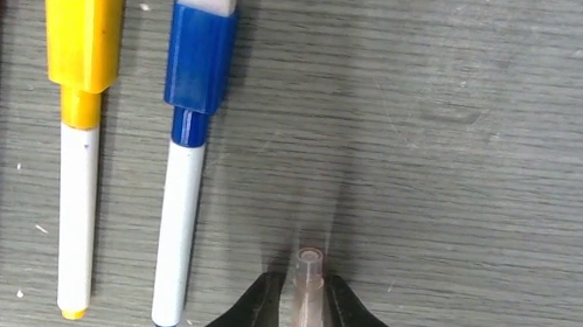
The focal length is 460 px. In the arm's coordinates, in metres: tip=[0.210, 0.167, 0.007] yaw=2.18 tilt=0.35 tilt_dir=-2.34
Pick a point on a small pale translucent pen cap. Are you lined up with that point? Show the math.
Small pale translucent pen cap: at (309, 264)
Where the gripper would land: (300, 283)
Gap right in the image ≈ 0.003 m
Gap up in the image ≈ 0.008 m
Image right, in the arm's axes = (cos(yaw), sin(yaw)) = (cos(2.18), sin(2.18)) = (-0.572, 0.820)
Image up, in the arm's axes = (-sin(yaw), cos(yaw)) = (-0.820, -0.572)
Move = gap right · image right + gap up · image up = 0.003 · (-0.572, 0.820) + 0.008 · (-0.820, -0.572) = (-0.008, -0.002) m
New position = tip + move = (0.210, 0.167) + (-0.008, -0.002) = (0.202, 0.165) m
Distance to move = √((-0.008)² + (-0.002)²) = 0.008 m
Lined up (within 0.02 m)? 0.008 < 0.02, so yes
